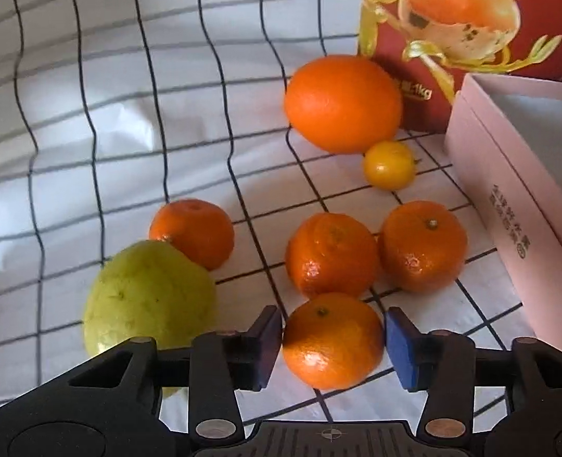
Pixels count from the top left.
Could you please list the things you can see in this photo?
I can see several orange fruits, a small yellow-orange fruit, a larger green fruit, a pink box, a red package with a fruit picture, and black gripper fingers.

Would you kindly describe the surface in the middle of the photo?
A white cloth with dark grid lines.

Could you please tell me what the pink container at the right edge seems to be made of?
It seems to be made of cardboard.

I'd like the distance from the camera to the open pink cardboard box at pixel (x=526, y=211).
Approximately 17.1cm

